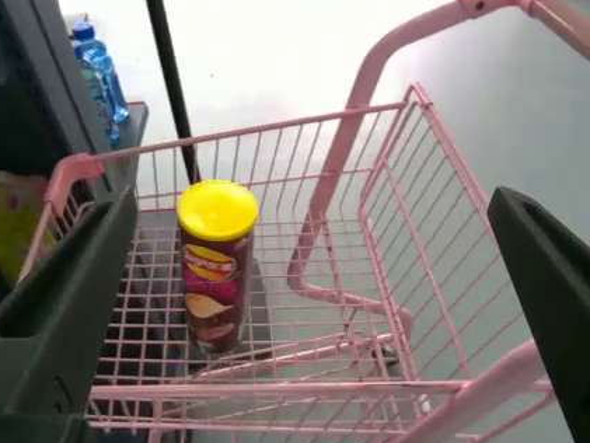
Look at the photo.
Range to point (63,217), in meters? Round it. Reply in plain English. Point (63,217) appears at a camera distance of 0.5 m.
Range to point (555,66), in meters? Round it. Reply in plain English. Point (555,66) appears at a camera distance of 2.0 m.
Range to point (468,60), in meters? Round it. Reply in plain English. Point (468,60) appears at a camera distance of 2.0 m.
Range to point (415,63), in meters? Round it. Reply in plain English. Point (415,63) appears at a camera distance of 2.0 m.
